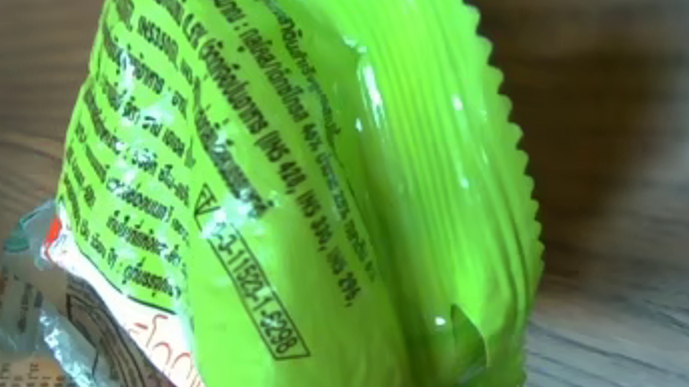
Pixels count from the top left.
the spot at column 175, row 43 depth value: 2.9 inches.
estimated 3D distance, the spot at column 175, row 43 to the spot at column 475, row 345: 1.9 inches.
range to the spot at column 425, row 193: 2.8 inches.
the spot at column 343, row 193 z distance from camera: 2.6 inches.
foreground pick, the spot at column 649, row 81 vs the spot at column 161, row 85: The spot at column 161, row 85.
